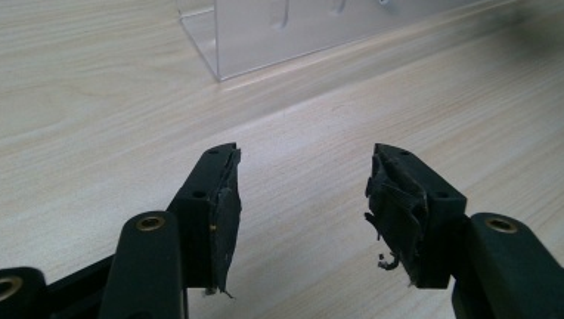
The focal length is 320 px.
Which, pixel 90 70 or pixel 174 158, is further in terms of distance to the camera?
pixel 90 70

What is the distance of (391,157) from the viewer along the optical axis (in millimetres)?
94

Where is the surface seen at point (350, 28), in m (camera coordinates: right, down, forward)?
(0.046, -0.088, 0.215)

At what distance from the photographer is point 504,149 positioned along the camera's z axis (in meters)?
0.196

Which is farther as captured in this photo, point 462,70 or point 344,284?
point 462,70

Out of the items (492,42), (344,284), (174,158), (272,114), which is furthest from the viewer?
(492,42)

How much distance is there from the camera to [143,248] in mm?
63

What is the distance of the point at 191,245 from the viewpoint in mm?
76

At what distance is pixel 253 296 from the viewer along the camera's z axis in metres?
0.136

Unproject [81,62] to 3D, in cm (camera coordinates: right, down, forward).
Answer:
(-12.1, -5.8, 19.0)

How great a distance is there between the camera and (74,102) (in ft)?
0.572

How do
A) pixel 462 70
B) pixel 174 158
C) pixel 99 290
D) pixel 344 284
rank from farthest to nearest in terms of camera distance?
pixel 462 70, pixel 174 158, pixel 344 284, pixel 99 290

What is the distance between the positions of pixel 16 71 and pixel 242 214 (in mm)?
157

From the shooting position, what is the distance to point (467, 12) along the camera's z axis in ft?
0.886

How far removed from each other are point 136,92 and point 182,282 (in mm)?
155

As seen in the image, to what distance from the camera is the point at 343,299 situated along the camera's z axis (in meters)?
0.140

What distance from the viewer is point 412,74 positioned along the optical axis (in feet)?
0.726

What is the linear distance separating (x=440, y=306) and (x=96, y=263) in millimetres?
140

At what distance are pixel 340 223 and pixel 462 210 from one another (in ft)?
0.285

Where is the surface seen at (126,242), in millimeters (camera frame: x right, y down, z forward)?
(-31, 17, 64)

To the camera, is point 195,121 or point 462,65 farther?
point 462,65

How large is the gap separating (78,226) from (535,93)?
0.294m

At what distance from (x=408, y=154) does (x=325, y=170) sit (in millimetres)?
77
